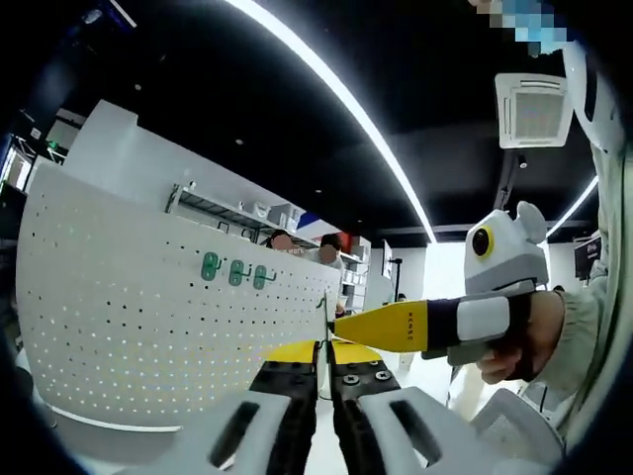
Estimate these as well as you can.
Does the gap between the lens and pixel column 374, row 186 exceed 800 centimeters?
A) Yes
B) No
B)
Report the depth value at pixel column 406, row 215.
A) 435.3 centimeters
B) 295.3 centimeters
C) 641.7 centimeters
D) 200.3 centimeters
A)
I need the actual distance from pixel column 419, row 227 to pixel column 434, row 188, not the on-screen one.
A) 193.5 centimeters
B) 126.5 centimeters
A)
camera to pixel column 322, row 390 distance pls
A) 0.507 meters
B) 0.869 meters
A)
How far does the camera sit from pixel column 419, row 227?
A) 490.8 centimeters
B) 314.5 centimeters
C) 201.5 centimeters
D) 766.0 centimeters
A)
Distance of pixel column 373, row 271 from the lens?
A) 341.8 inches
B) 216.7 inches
B)
